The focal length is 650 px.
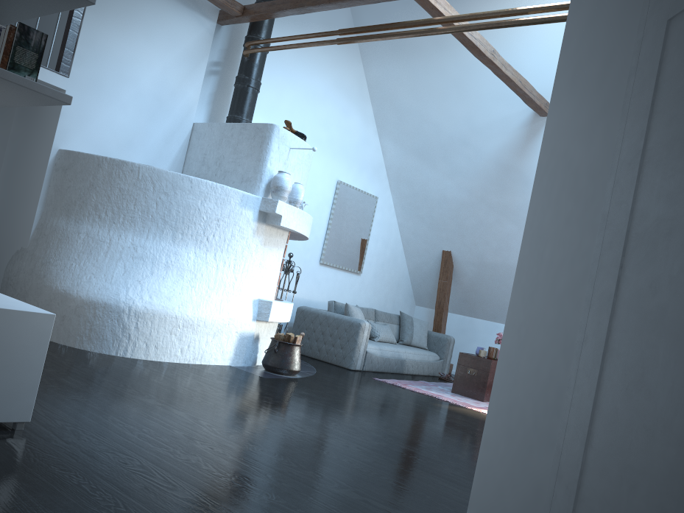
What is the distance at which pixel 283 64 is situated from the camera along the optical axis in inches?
317

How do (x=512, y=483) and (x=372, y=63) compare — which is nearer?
(x=512, y=483)

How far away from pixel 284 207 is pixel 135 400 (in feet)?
9.25

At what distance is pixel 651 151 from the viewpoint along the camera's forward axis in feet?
6.31

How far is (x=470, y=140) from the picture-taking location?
8777 millimetres

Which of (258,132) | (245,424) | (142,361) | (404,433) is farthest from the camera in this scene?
(258,132)

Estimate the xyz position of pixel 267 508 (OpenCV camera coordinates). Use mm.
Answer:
(-281, 955, 2464)

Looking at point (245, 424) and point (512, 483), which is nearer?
point (512, 483)

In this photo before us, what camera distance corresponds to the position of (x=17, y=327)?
2677 mm

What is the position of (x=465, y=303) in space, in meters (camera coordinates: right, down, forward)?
(1.96, 0.75, 10.38)

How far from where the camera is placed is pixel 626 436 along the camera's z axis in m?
1.73

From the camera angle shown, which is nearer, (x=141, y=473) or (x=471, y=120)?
(x=141, y=473)

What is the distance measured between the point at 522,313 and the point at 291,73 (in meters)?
6.24

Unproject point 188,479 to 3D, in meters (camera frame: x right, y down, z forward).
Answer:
(-0.61, 0.89, 2.60)

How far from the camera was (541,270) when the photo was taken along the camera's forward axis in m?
2.53

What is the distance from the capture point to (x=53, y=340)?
5161 mm

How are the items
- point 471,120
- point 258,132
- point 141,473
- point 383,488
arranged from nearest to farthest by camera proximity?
point 141,473, point 383,488, point 258,132, point 471,120

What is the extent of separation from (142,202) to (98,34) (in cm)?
169

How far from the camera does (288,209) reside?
6.24m

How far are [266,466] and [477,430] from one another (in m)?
2.81

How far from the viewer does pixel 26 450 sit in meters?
2.51

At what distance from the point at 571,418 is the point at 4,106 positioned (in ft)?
9.29

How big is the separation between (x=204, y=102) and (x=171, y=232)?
2152 millimetres
